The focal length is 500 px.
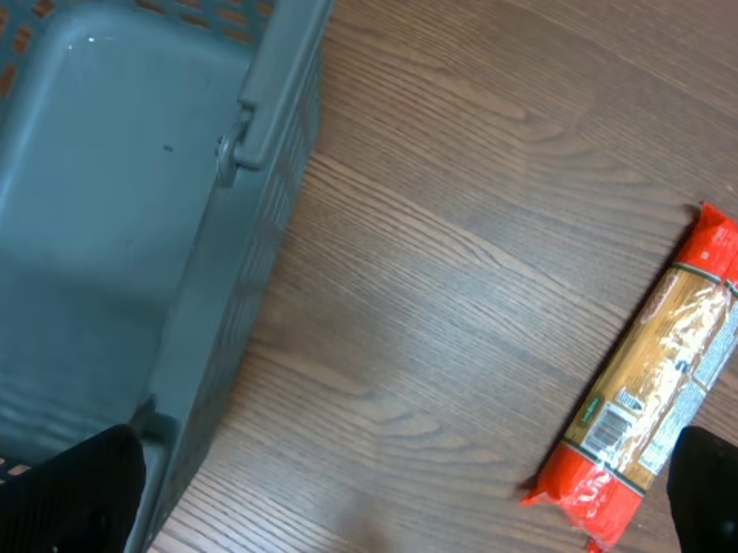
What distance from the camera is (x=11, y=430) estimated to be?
41.1 cm

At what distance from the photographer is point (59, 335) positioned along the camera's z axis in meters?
0.419

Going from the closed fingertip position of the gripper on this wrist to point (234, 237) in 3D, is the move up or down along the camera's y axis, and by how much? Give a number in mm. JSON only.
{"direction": "up", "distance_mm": 47}

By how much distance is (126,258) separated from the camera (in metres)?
0.422

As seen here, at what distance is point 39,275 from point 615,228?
0.492 metres

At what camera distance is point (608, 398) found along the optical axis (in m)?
0.402

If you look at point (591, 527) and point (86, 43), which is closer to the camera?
point (591, 527)

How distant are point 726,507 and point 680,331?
0.380m

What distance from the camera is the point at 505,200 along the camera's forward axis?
0.437 m

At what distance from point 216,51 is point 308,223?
6.37 inches

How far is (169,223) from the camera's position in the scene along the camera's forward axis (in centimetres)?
42.2

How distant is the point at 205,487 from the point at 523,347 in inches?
11.67

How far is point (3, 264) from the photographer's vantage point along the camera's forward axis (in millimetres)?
421

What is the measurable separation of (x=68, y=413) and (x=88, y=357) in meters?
0.048

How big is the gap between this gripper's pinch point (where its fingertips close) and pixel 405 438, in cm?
34.9

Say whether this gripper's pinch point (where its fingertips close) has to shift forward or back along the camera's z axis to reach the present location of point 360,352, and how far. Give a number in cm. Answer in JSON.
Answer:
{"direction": "forward", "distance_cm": 33.6}

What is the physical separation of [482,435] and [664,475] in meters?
0.168

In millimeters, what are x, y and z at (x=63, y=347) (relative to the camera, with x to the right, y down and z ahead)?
(-247, 58, 418)

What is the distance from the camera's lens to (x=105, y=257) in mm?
422

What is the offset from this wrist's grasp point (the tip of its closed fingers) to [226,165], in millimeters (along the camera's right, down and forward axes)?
(-51, -71, 71)

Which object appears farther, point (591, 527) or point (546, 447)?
point (546, 447)

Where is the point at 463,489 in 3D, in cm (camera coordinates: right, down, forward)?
(8.2, 18.4, 42.4)

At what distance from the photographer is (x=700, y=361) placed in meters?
0.391

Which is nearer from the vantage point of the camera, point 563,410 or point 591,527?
point 591,527

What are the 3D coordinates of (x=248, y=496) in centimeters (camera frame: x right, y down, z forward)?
(-10.1, 18.6, 42.6)
